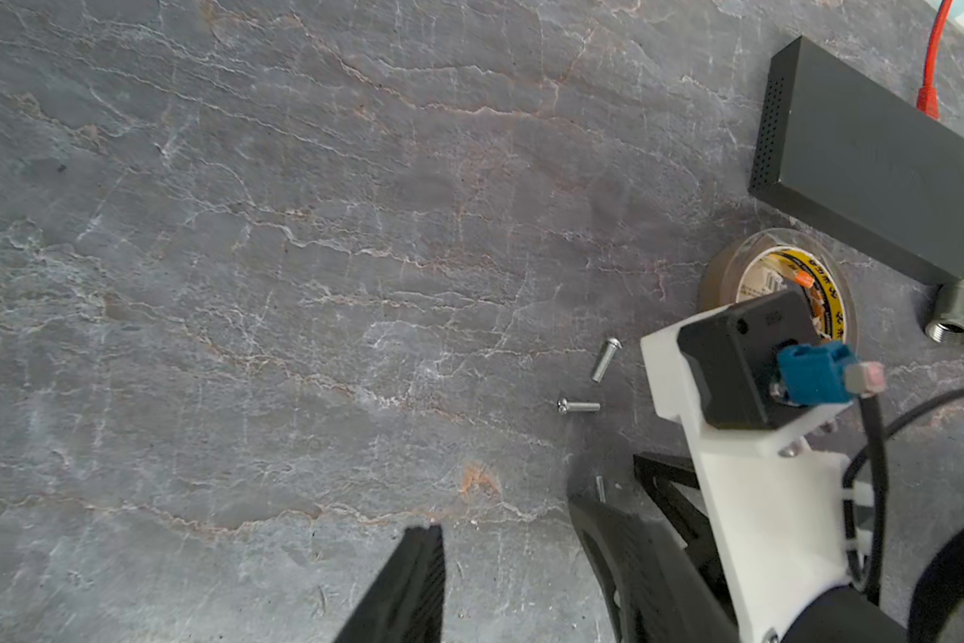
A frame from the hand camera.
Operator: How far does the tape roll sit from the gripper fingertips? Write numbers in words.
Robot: Twenty-six centimetres.
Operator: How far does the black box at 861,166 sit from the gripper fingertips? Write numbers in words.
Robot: Thirty-three centimetres.
